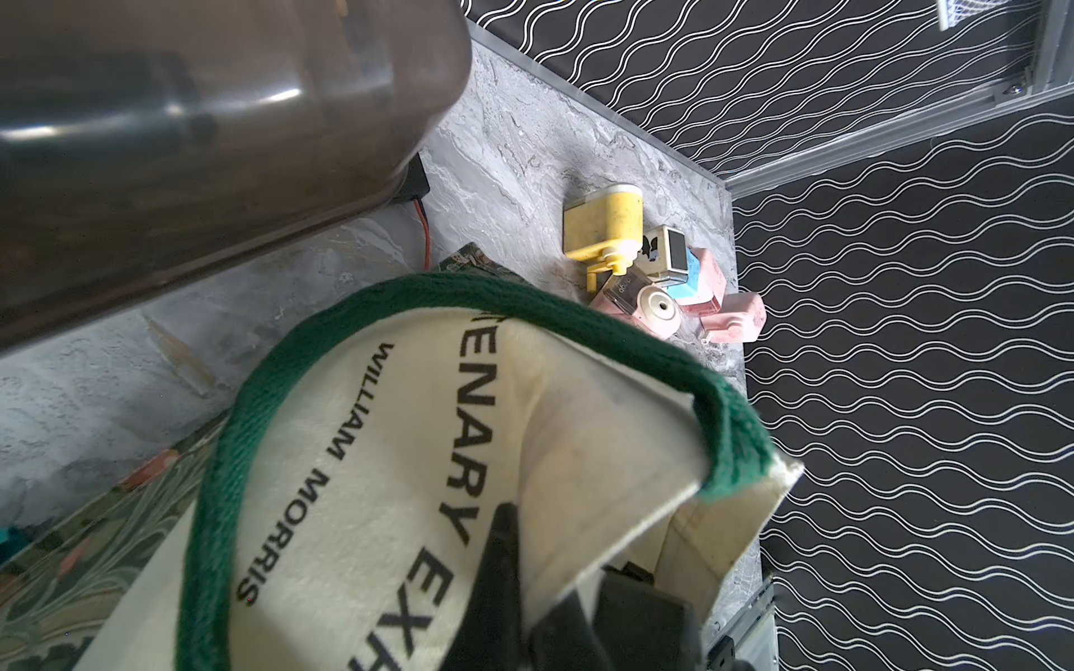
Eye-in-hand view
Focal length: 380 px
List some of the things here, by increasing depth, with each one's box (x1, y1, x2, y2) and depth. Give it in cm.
- brown translucent plastic container: [0, 0, 471, 349]; 6.7 cm
- yellow bottle: [563, 183, 643, 293]; 39.4 cm
- small white box: [634, 225, 689, 286]; 42.5 cm

